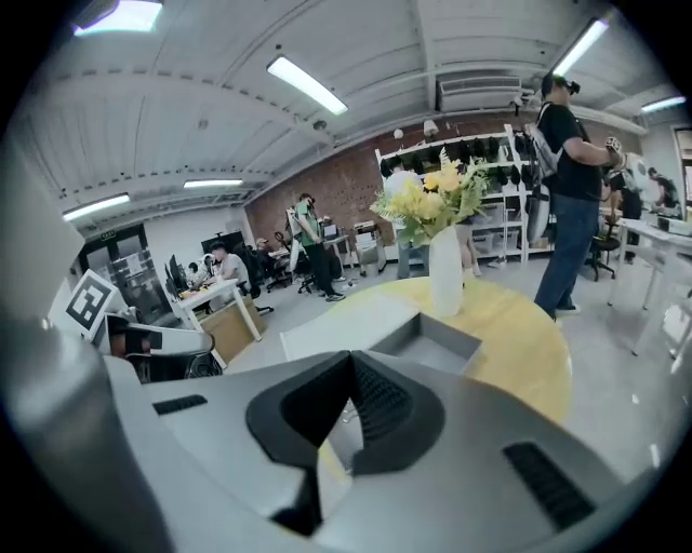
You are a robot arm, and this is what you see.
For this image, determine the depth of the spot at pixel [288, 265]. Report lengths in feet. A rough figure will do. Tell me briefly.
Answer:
12 feet, roughly.
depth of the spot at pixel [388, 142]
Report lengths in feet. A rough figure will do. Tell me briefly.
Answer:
About 8 feet from the camera.
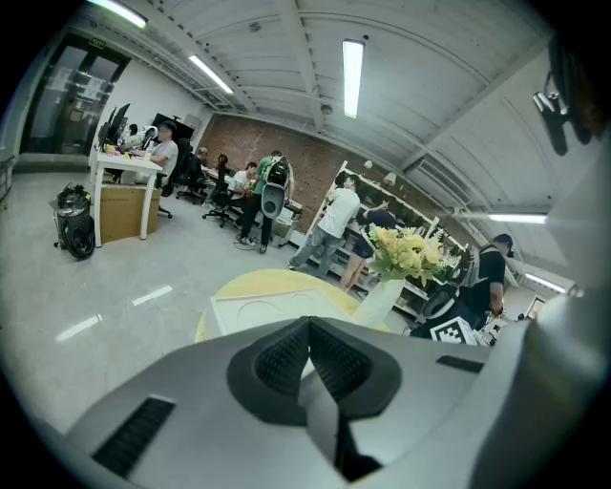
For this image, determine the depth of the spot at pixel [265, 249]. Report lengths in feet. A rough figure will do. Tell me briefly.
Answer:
8 feet, roughly.
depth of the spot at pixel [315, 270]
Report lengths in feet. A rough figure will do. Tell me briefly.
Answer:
About 8 feet from the camera.
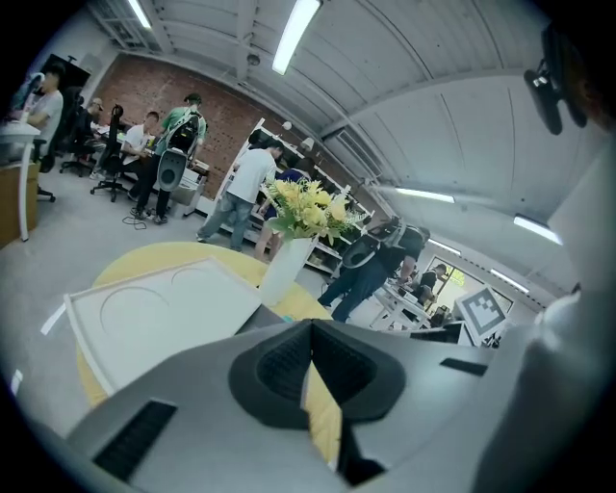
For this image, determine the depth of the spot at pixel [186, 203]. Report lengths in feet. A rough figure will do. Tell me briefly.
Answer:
6 feet, roughly.
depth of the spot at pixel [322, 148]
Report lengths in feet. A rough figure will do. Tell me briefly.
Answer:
About 9 feet from the camera.
